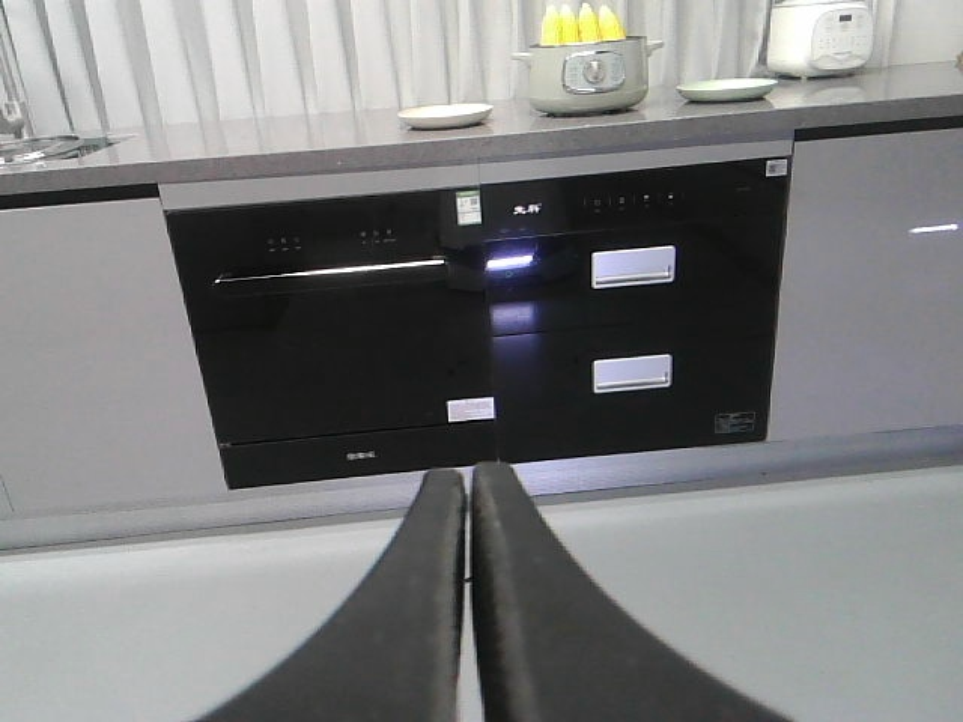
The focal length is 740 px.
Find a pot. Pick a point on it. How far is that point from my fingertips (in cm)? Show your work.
Where the fingertips would meet: pixel (463, 516), depth ≈ 12.0 cm
Pot: pixel (577, 78), depth ≈ 140.8 cm
Forward = object depth - fingertip depth = 140.8 - 12.0 = 128.8 cm
Right of the fingertips ≈ 21.8 cm
Down from the fingertips ≈ -51.0 cm
Total distance = sqrt(forward^2 + right^2 + down^2) = sqrt(128.8^2 + 21.8^2 + (-51.0)^2) = 140.2 cm
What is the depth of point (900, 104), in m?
1.347
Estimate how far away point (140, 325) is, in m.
1.438
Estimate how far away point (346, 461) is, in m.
1.592
